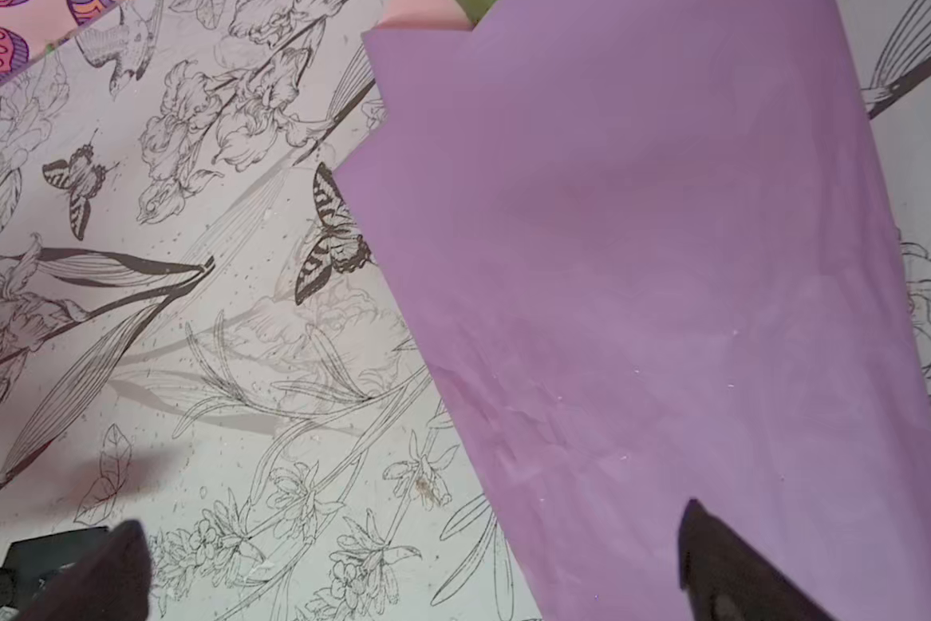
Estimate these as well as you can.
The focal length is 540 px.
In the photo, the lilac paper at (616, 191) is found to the right of the gripper.
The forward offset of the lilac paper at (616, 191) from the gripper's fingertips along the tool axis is 185 millimeters.
